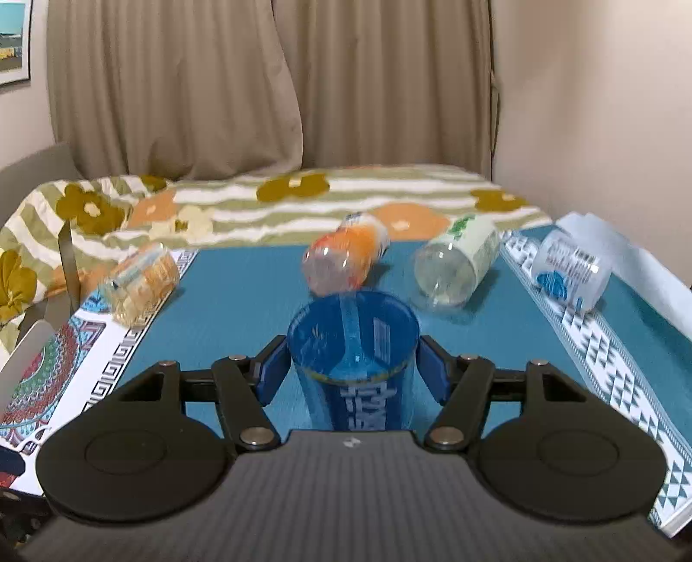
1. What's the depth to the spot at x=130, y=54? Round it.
39 inches
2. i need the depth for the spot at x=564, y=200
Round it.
35 inches
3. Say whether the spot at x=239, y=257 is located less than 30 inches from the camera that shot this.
Yep
